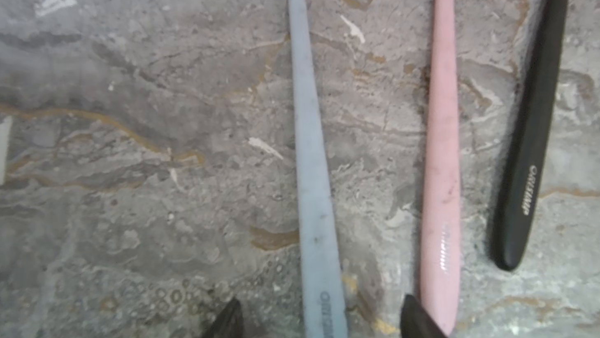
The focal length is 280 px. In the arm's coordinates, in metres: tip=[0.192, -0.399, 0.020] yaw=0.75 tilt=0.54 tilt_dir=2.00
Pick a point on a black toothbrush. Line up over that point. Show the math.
Black toothbrush: pixel (519, 188)
Where the gripper would land: (322, 308)
Offset right in the image ≈ 0.080 m
Offset up in the image ≈ 0.036 m
Image right, in the arm's axes = (cos(yaw), sin(yaw)) = (cos(0.75), sin(0.75)) = (0.732, 0.682)
Image up, in the arm's axes = (-sin(yaw), cos(yaw)) = (-0.682, 0.732)
Move = offset right · image right + offset up · image up = 0.080 · (0.732, 0.682) + 0.036 · (-0.682, 0.732) = (0.034, 0.081) m
Goal = tip + move = (0.192, -0.399) + (0.034, 0.081) = (0.226, -0.318) m
Distance to move = √(0.034² + 0.081²) = 0.088 m
Lined up to begin with (within 0.02 m)? 0.088 ≥ 0.02, so no
